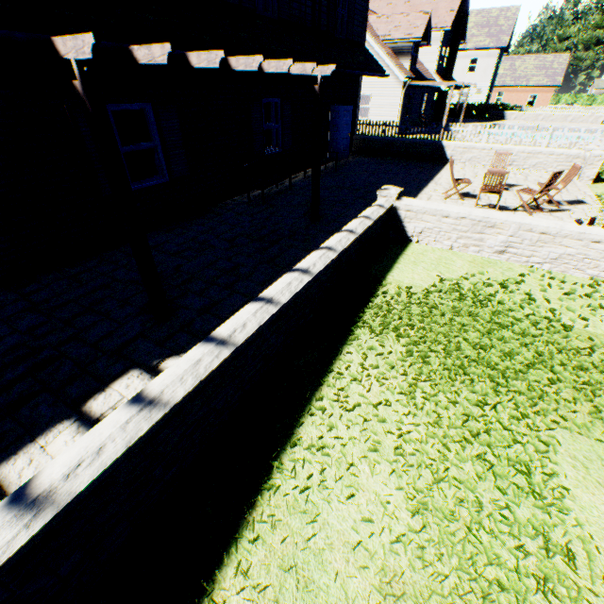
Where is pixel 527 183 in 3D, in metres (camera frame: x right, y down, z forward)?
(8.28, -4.36, 11.11)

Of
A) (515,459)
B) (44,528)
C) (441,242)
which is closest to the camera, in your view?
(44,528)

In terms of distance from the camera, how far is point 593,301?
5035mm

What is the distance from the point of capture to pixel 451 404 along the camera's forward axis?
3514mm

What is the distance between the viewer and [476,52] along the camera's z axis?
38.0 meters

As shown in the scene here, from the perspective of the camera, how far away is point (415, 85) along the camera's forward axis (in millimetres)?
21969

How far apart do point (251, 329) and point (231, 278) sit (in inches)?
101

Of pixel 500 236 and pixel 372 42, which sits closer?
pixel 500 236

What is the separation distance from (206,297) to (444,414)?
380 centimetres

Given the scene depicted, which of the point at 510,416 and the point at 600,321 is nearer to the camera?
the point at 510,416

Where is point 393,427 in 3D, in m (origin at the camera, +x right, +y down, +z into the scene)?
(1.00, 1.37, 3.30)

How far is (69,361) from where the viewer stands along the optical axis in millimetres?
3809

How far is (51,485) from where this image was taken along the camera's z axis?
1848 mm

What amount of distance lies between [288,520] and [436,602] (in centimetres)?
124

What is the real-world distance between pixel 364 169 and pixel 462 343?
1082 centimetres

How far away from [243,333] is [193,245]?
427 cm

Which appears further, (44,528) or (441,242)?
(441,242)

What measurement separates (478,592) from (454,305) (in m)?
3.54

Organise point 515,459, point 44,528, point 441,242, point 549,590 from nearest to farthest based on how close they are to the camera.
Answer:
1. point 44,528
2. point 549,590
3. point 515,459
4. point 441,242

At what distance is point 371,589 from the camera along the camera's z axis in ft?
7.61

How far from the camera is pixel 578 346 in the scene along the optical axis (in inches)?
164

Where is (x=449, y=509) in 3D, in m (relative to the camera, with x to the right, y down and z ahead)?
(1.30, 1.83, 2.67)

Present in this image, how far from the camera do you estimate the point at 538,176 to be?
1195cm
